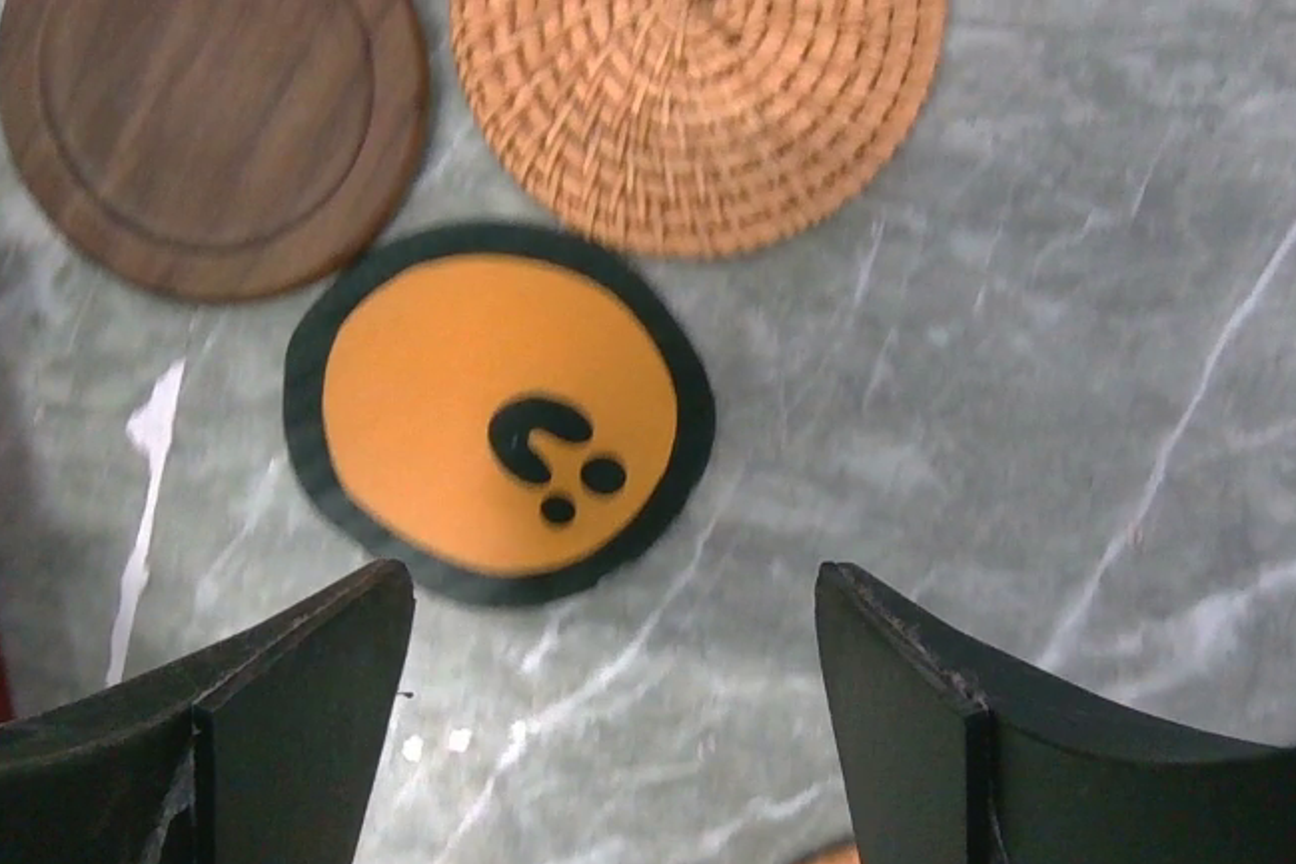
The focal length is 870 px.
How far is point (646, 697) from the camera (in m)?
0.191
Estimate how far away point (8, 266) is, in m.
0.187
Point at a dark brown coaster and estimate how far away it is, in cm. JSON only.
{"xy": [214, 116], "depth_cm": 17.7}
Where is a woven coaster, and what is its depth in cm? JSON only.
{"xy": [689, 116], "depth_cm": 17.7}
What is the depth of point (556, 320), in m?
0.183
